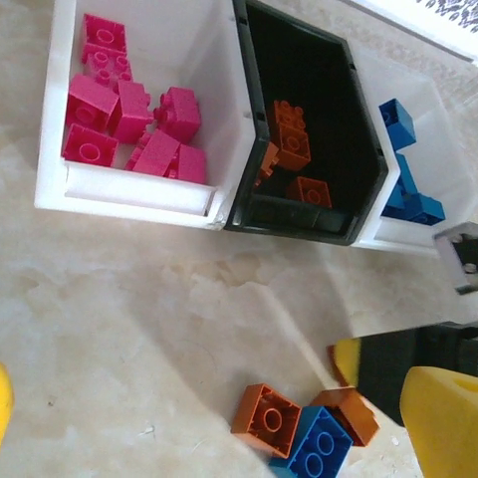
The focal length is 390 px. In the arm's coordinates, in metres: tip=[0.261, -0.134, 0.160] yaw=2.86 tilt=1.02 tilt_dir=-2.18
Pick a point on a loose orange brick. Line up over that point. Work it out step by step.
Loose orange brick: at (265, 418)
Going straight down, the gripper lands at: (77, 417)
Gap right in the picture ≈ 0.105 m
Gap up in the picture ≈ 0.002 m
Picture right, in the arm's axes = (cos(yaw), sin(yaw)) = (cos(2.86), sin(2.86)) = (-0.961, 0.278)
Picture up, in the arm's axes = (-sin(yaw), cos(yaw)) = (-0.278, -0.961)
Move = gap right × picture right + gap up × picture up = 0.105 × (-0.961, 0.278) + 0.002 × (-0.278, -0.961) = (-0.101, 0.027) m
New position = tip + move = (0.261, -0.134) + (-0.101, 0.027) = (0.160, -0.107) m
Distance to move = √((-0.101)² + 0.027²) = 0.105 m
Lined up before moving (within 0.02 m)? 0.105 ≥ 0.02, so no
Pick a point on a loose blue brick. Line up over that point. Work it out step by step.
Loose blue brick: at (316, 453)
Going straight down, the gripper lands at: (77, 417)
Gap right in the picture ≈ 0.143 m
Gap up in the picture ≈ -0.017 m
Picture right, in the arm's axes = (cos(yaw), sin(yaw)) = (cos(2.86), sin(2.86)) = (-0.961, 0.278)
Picture up, in the arm's axes = (-sin(yaw), cos(yaw)) = (-0.278, -0.961)
Move = gap right × picture right + gap up × picture up = 0.143 × (-0.961, 0.278) + (-0.017) × (-0.278, -0.961) = (-0.133, 0.056) m
New position = tip + move = (0.261, -0.134) + (-0.133, 0.056) = (0.128, -0.078) m
Distance to move = √((-0.133)² + 0.056²) = 0.144 m
Lined up before moving (within 0.02 m)? 0.144 ≥ 0.02, so no
